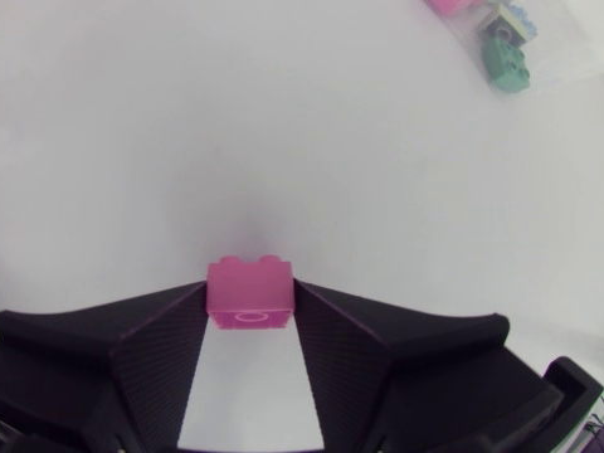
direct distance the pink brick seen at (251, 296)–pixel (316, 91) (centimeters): 10.6
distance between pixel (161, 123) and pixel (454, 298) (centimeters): 18.9
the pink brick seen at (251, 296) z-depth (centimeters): 12.2
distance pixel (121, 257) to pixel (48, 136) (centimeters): 8.9
